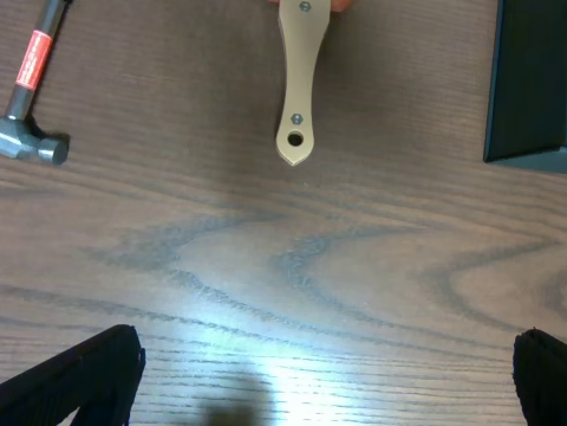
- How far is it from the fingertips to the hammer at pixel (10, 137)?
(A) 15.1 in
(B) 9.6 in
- B
